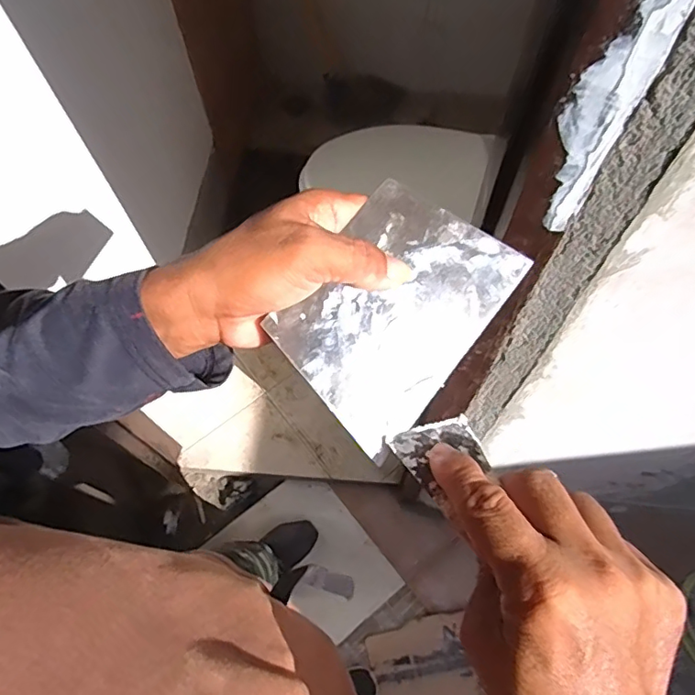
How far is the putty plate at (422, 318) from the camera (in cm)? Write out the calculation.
Edge pixels: (520, 252), (363, 452)
True size ~ 14.2 cm
Size in the image = sqrt((520 - 363)**2 + (452 - 252)**2) = 254 px
Focal length ~ 550 px
Distance = focal length * true size / size in the image = 550 * 14.2 / 254 = 30.7 cm
